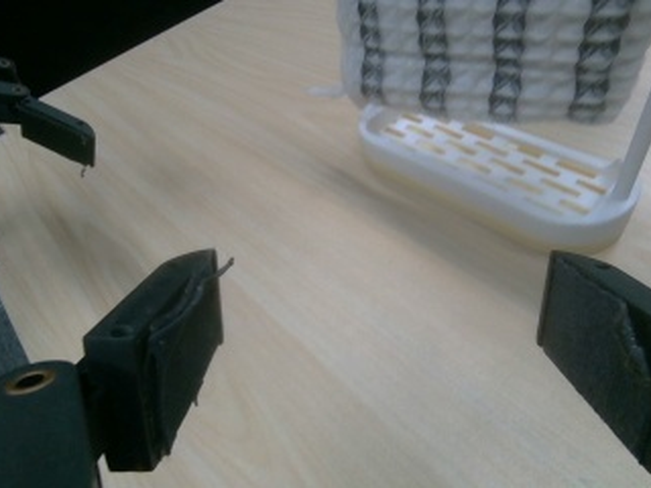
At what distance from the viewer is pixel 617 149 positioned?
0.842 ft

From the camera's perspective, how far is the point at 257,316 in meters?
0.236

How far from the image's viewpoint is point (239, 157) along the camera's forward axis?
1.082 ft

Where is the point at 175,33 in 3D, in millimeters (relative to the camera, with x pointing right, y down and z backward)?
(-169, -239, -504)

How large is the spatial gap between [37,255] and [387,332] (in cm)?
24.8

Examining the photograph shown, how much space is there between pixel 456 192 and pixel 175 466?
191 mm

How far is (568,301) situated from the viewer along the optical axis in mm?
85

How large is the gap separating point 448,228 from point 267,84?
230mm

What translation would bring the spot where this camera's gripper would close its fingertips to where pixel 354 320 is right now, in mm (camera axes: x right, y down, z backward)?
(3, 32, -110)

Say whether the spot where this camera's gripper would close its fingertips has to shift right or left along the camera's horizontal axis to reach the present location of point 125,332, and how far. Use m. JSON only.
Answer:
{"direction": "left", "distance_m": 0.042}

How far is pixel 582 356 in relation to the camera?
0.269 ft

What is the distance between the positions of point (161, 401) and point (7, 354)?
4.202 feet

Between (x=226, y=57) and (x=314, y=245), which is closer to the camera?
(x=314, y=245)

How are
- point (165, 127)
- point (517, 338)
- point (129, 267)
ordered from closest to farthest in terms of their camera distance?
point (517, 338), point (129, 267), point (165, 127)

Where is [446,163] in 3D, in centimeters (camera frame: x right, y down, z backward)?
(7.3, -4.8, -26.4)

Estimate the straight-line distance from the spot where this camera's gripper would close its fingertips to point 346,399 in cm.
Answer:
10.6

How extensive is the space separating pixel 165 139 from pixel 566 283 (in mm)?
346

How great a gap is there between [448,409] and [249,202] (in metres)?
0.179

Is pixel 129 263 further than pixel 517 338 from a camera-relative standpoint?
Yes

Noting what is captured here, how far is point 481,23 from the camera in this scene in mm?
177

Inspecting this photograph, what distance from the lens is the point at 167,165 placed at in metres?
0.342

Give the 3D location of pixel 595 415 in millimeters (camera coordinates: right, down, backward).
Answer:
(107, 68, -171)

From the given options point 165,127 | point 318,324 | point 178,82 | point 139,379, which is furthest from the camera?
point 178,82

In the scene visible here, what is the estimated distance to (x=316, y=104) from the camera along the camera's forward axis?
35.4cm

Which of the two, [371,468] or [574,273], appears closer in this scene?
[574,273]

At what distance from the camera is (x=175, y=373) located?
73 mm

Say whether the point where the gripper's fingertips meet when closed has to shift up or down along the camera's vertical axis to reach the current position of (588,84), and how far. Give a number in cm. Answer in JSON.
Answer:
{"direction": "up", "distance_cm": 7.2}
